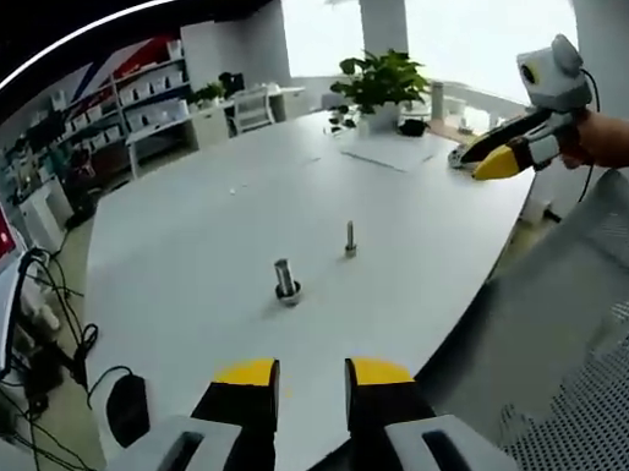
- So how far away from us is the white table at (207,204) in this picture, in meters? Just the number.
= 0.634
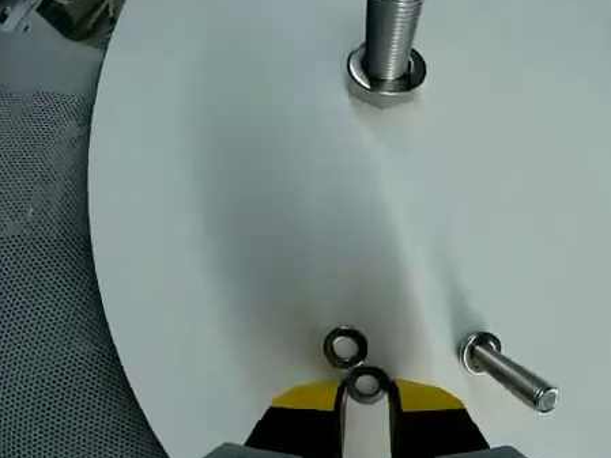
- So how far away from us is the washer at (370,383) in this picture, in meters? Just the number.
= 0.115
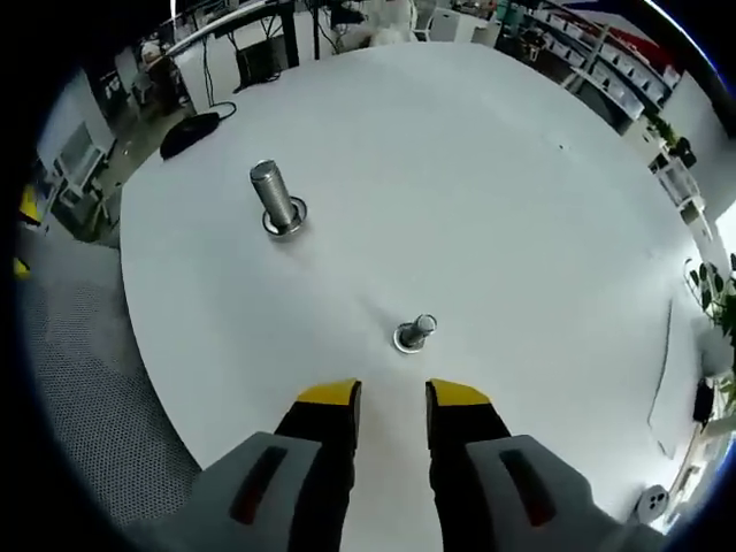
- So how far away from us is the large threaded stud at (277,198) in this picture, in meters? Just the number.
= 0.144
